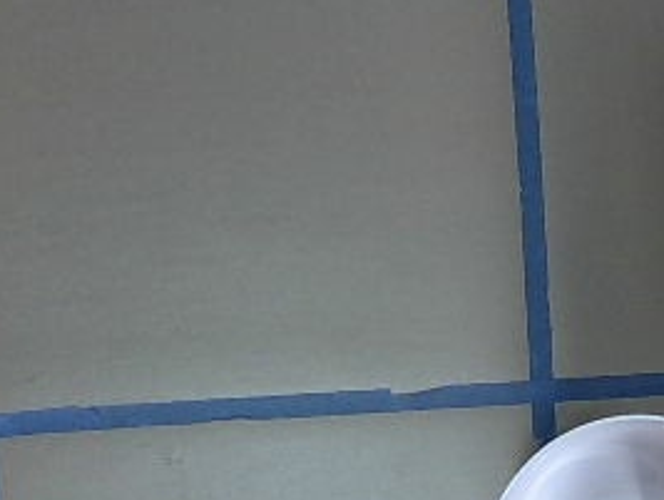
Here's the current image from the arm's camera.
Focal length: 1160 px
From this vantage point, how far off is the spot at pixel [180, 386] in cm?

50

From this vantage point, how far off is the spot at pixel [620, 349] in cm?

47

From this vantage point, how far off is the spot at pixel [583, 476] in cm?

46

From this vantage point, how far off is the spot at pixel [443, 232] in cm?

48

From this vantage point, how far off is the spot at pixel [550, 110] in cm?

47

From this vantage point, how far off is the spot at pixel [88, 314] in cm?

50

Give me the depth of the spot at pixel [304, 150]. Measure in cm.

49

What is the distance between the spot at pixel [304, 150] and the spot at pixel [443, 232], measured point to point in cm?

7

